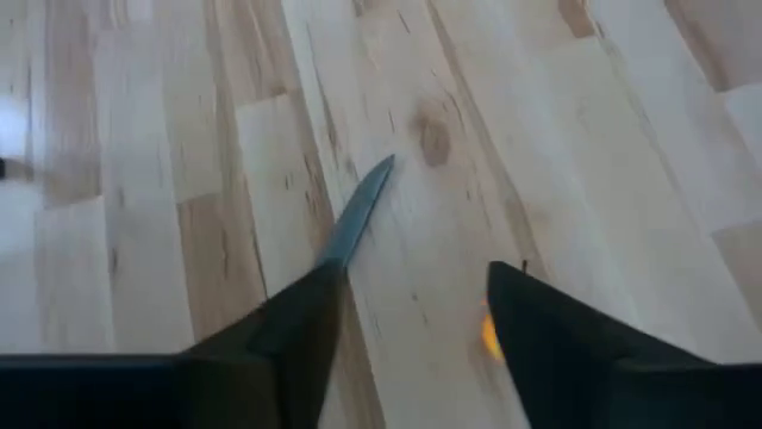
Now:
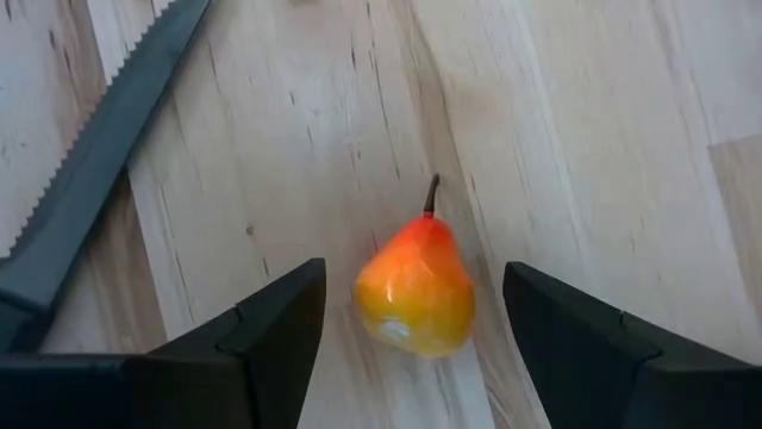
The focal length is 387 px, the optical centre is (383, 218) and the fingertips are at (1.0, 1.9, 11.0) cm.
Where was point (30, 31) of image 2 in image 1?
[296, 194]
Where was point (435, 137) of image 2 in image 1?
[520, 237]
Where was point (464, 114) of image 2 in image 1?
[539, 224]
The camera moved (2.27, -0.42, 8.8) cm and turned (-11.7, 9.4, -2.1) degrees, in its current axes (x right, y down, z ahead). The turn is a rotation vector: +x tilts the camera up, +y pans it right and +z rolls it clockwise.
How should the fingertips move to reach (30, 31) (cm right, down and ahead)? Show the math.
In image 1: (296, 194)
Lens distortion: small
Without the rotation = (296, 194) rotated by (11.7, -9.4, 2.1) degrees = (224, 104)
Disparity in x = 224 - 30 = 194 px
Pixels from centre = 224 - 383 = -159 px
Depth = (focal length × move right - pixels from centre × move ahead) / disparity = (387 × 2.27 - (-159) × 8.8) / 194 = (878.49 - (-1399.2)) / 194 = 2277.69 / 194 = 11.7 cm
Right of the camera ≈ -10.8 cm
Down from the camera ≈ -5.8 cm
From the fingertips = (right, down, depth) - fingertips = (-10.8, -5.8, 11.7) - (1.0, 1.9, 11.0) = (-11.8, -7.7, 0.7) cm
Would the fingertips close on that exact spot? no
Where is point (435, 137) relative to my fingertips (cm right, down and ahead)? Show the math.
In image 1: (520, 237)
Lens distortion: small
Without the rotation = (520, 237) rotated by (11.7, -9.4, 2.1) degrees = (453, 162)
Disparity in y = 162 - 137 = 25 px
Pixels from centre = 162 - 218 = -56 px
Depth = (focal length × move down - pixels from centre × move ahead) / disparity = (387 × (-0.42) - (-56) × 8.8) / 25 = (-162.54 - (-492.8)) / 25 = 330.26 / 25 = 13.2 cm
Right of the camera = (x - centre x) × depth / focal length = (435 - 383) × 13.2 / 387 = 1.8 cm
Down from the camera = (y - centre y) × depth / focal length = (137 - 218) × 13.2 / 387 = -2.8 cm
From the fingertips = (right, down, depth) - fingertips = (1.8, -2.8, 13.2) - (1.0, 1.9, 11.0) = (0.8, -4.7, 2.2) cm
Would the fingertips close on that exact spot? no
